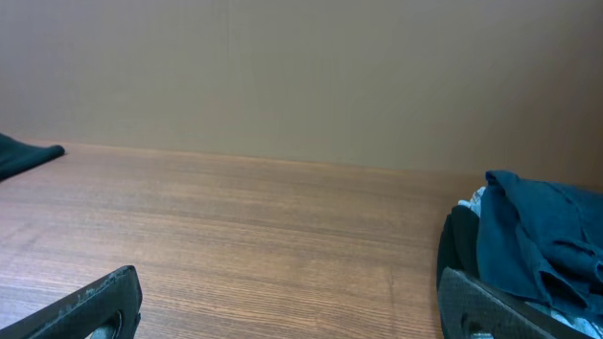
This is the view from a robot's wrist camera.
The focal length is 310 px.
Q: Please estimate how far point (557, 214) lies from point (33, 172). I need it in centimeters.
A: 77.8
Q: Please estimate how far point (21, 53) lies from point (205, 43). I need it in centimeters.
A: 38.4
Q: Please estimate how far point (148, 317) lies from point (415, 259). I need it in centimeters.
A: 30.5
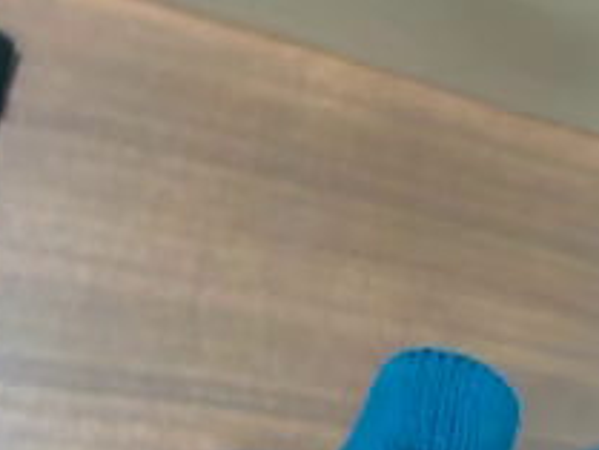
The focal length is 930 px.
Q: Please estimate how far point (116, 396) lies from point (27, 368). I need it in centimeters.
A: 4.3
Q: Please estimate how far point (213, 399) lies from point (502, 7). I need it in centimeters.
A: 26.6
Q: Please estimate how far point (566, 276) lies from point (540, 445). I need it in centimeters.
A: 11.1
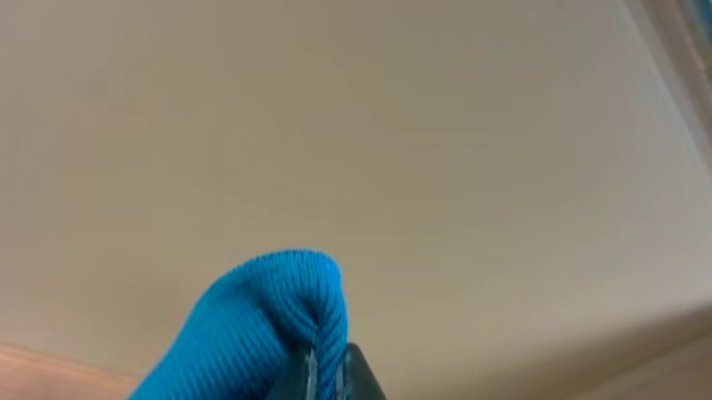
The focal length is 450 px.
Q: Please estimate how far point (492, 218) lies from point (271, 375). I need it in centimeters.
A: 52.3
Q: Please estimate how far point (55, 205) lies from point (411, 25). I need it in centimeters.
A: 37.9
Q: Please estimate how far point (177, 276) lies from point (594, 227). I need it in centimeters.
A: 54.8
